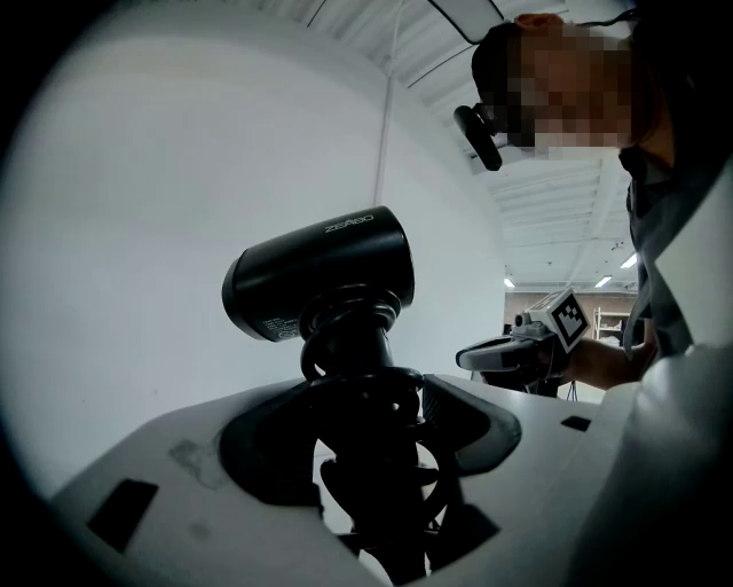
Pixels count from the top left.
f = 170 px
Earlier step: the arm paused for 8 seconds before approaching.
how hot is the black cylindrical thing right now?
Can't tell its temperature from a photo.

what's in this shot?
A fisheye wrist view of black gripper jaws around a black dryer-like device with a coiled cord over a white surface, with a person with a blurred face holding another device beside a white wall.

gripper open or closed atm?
Looks open, jaws apart

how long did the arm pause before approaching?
It paused for 8 seconds.

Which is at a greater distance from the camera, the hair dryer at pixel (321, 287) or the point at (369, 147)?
I'd go with the point at (369, 147).

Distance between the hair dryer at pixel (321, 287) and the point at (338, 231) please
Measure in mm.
It's about 37 mm.

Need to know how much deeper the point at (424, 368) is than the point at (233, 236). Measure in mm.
I'd say 391 mm.

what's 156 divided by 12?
It's 13

